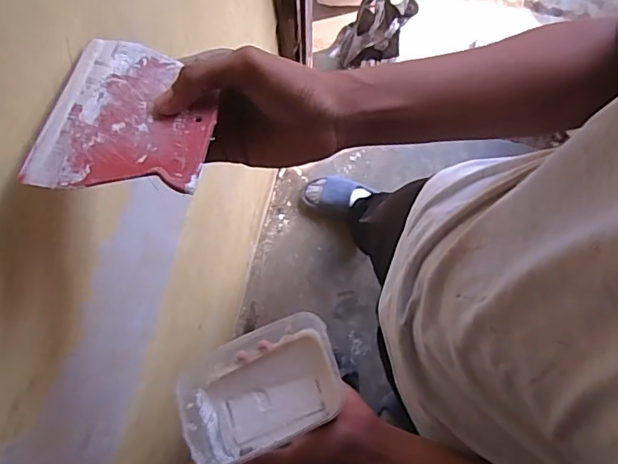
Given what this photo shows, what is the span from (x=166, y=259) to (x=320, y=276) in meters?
0.792

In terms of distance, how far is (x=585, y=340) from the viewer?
0.287 meters

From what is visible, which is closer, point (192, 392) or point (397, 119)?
point (397, 119)

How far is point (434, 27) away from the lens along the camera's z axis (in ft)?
5.185

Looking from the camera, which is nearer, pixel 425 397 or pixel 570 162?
pixel 570 162

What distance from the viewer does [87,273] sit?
0.440 metres

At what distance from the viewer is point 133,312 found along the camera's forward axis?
1.915 ft

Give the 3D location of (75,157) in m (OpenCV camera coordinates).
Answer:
(-0.139, -0.044, 0.295)

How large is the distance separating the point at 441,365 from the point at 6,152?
14.18 inches

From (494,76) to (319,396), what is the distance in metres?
0.343

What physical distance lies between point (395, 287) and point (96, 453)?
387 mm

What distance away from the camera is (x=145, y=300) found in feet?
1.995

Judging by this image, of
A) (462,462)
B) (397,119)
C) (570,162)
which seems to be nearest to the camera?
(570,162)

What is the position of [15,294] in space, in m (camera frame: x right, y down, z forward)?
(-0.203, 0.043, 0.339)

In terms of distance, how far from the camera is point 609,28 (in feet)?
1.223

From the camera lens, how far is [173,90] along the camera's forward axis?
1.005 feet

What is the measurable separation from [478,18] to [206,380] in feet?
4.802

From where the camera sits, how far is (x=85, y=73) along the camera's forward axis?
12.94 inches

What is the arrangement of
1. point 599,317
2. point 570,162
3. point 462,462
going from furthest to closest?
point 462,462 > point 570,162 > point 599,317

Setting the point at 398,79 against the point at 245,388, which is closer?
the point at 398,79

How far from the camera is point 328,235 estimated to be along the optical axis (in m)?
1.420

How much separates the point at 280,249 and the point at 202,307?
54.2 cm

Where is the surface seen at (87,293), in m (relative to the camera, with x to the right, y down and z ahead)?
(-0.204, 0.056, 0.452)
